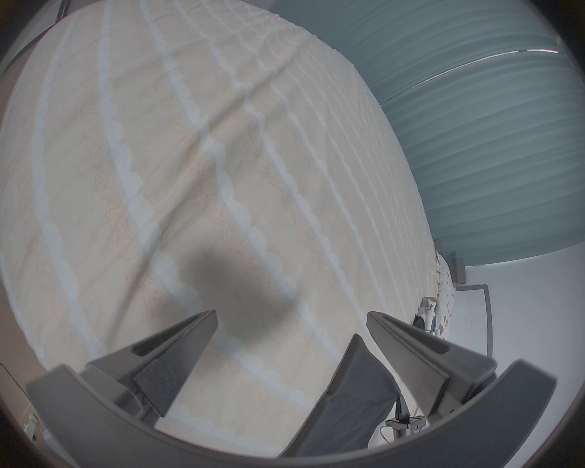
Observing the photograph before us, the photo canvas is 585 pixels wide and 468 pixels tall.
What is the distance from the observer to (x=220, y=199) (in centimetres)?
13.2

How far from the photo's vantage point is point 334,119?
11.81 inches

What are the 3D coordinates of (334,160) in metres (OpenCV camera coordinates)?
(0.070, -0.125, 0.261)

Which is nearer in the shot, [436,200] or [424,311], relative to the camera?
[424,311]

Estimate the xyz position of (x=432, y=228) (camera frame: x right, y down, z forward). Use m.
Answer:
(1.316, -0.053, 1.263)

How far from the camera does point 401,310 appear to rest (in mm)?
372

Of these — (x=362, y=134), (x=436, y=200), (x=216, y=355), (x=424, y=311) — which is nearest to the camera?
(x=216, y=355)

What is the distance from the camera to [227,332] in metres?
0.116

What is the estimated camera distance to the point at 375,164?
404mm

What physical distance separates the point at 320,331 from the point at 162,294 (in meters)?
0.172

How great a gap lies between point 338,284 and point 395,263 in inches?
9.88

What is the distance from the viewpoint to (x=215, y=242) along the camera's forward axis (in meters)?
0.124

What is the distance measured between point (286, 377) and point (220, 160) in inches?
8.91

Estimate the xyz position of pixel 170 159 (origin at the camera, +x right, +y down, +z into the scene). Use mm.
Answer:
(-94, -58, 102)

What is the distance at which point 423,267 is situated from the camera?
63.6 cm

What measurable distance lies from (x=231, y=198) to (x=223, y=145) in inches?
2.09

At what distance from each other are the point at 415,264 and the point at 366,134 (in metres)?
0.491

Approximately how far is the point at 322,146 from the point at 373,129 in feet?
1.354

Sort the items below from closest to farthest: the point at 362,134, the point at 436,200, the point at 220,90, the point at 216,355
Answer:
the point at 216,355 < the point at 220,90 < the point at 362,134 < the point at 436,200

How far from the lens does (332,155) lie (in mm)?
260

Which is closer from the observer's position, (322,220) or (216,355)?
(216,355)

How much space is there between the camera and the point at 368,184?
0.335m
